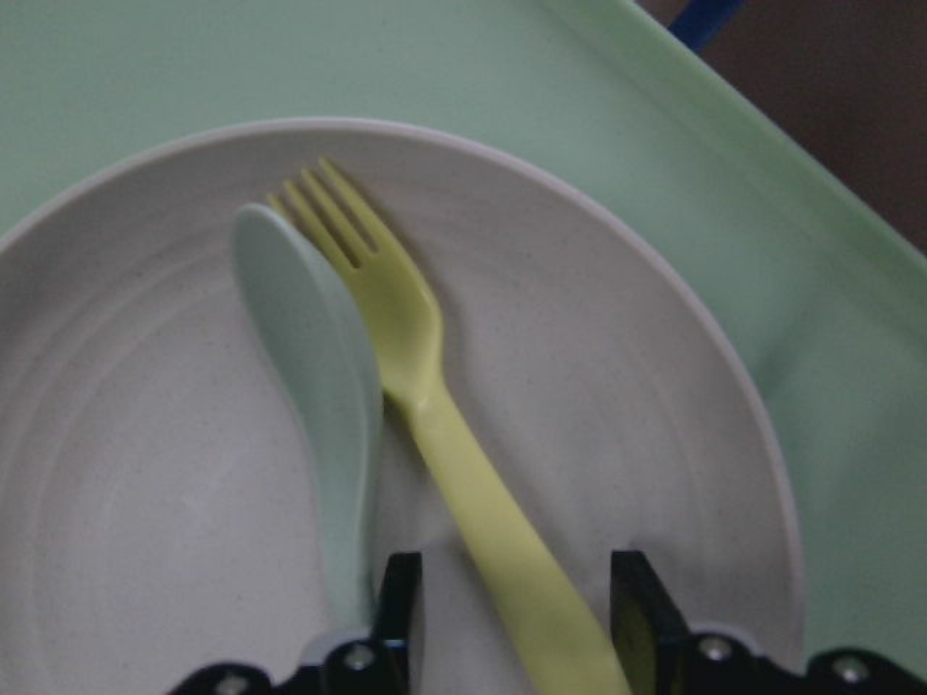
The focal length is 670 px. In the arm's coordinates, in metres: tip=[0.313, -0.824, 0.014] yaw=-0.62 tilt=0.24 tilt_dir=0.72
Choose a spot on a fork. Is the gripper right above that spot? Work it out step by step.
Fork: pixel (565, 647)
Spot straight below the gripper: (515, 590)
Error right in the image ≈ 0.012 m
Error up in the image ≈ -0.013 m
Image right, in the arm's axes = (cos(yaw), sin(yaw)) = (cos(-0.62), sin(-0.62)) = (0.814, -0.581)
Image up, in the arm's axes = (-sin(yaw), cos(yaw)) = (0.581, 0.814)
Move = error right × image right + error up × image up = 0.012 × (0.814, -0.581) + (-0.013) × (0.581, 0.814) = (0.002, -0.018) m
Target = tip + move = (0.313, -0.824) + (0.002, -0.018) = (0.315, -0.842) m
Length of the move = √(0.002² + (-0.018)²) = 0.018 m
Lined up (within 0.02 m)? 0.018 < 0.02, so yes
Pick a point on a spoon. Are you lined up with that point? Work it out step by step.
Spoon: pixel (304, 312)
Spot straight below the gripper: (515, 590)
Error right in the image ≈ -0.051 m
Error up in the image ≈ 0.068 m
Image right, in the arm's axes = (cos(yaw), sin(yaw)) = (cos(-0.62), sin(-0.62)) = (0.814, -0.581)
Image up, in the arm's axes = (-sin(yaw), cos(yaw)) = (0.581, 0.814)
Move = error right × image right + error up × image up = -0.051 × (0.814, -0.581) + 0.068 × (0.581, 0.814) = (-0.002, 0.085) m
Target = tip + move = (0.313, -0.824) + (-0.002, 0.085) = (0.311, -0.739) m
Length of the move = √((-0.002)² + 0.085²) = 0.085 m
Lined up (within 0.02 m)? 0.085 ≥ 0.02, so no
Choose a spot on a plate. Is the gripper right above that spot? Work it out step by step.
Plate: pixel (160, 542)
Spot straight below the gripper: (515, 590)
Error right in the image ≈ -0.087 m
Error up in the image ≈ 0.012 m
Image right, in the arm's axes = (cos(yaw), sin(yaw)) = (cos(-0.62), sin(-0.62)) = (0.814, -0.581)
Image up, in the arm's axes = (-sin(yaw), cos(yaw)) = (0.581, 0.814)
Move = error right × image right + error up × image up = -0.087 × (0.814, -0.581) + 0.012 × (0.581, 0.814) = (-0.064, 0.060) m
Target = tip + move = (0.313, -0.824) + (-0.064, 0.060) = (0.249, -0.764) m
Length of the move = √((-0.064)² + 0.060²) = 0.088 m
Lined up (within 0.02 m)? 0.088 ≥ 0.02, so no
